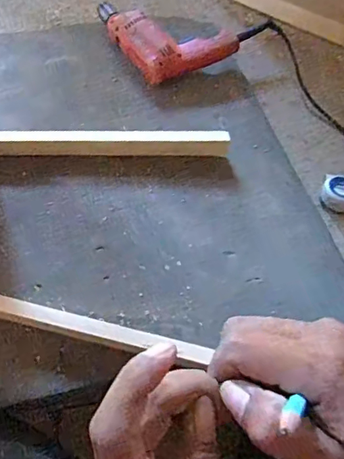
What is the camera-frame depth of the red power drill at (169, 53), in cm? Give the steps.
Opposite edges: (97, 7), (267, 28)
Actual size across the line of sight ≈ 31.3 cm
Apparent size = √((267 - 97)² + (28 - 7)²) = 171 px
Focal length ≈ 480 px
Distance = focal length · actual size / apparent size = 480 · 31.3 / 171 = 87.9 cm
